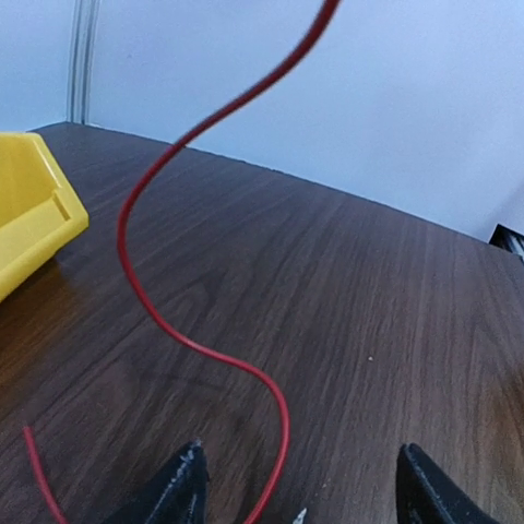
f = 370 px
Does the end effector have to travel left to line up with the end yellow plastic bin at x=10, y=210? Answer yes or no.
yes
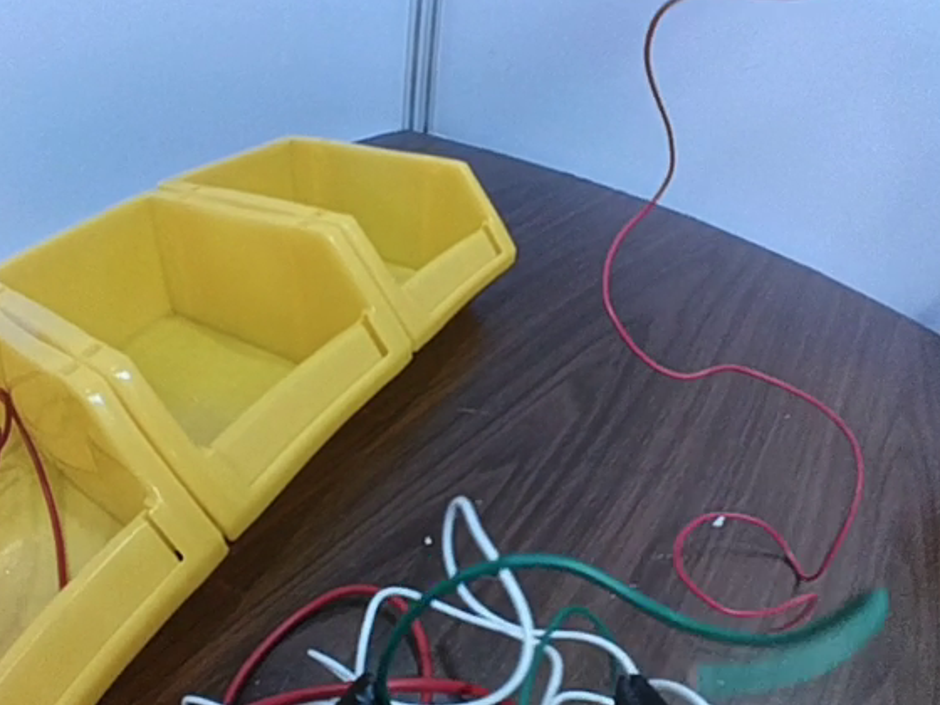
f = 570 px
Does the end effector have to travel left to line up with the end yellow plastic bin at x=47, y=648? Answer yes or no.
yes
